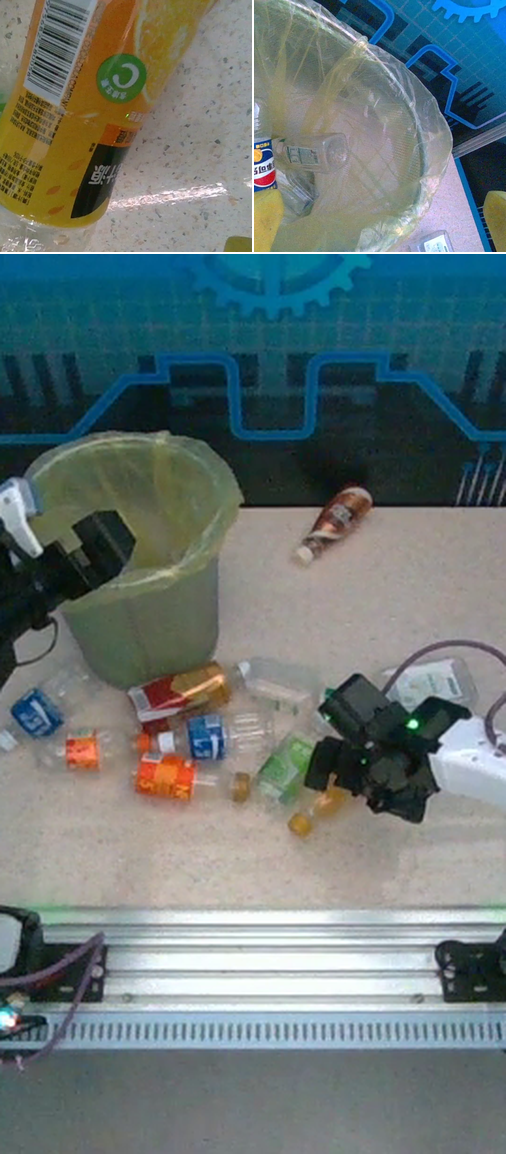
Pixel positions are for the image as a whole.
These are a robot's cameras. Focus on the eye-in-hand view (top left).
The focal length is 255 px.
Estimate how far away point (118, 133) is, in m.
0.09
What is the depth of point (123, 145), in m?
0.10
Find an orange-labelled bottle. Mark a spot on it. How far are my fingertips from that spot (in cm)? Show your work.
Where the fingertips would meet: at (96, 250), depth ≈ 9.3 cm
Orange-labelled bottle: at (78, 120), depth ≈ 8.4 cm
Forward = object depth - fingertip depth = 8.4 - 9.3 = -0.9 cm
Right of the fingertips ≈ -0.6 cm
Down from the fingertips ≈ -4.6 cm
Total distance = √(forward² + right² + down²) = √((-0.9)² + (-0.6)² + (-4.6)²) = 4.7 cm
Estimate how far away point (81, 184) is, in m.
0.09
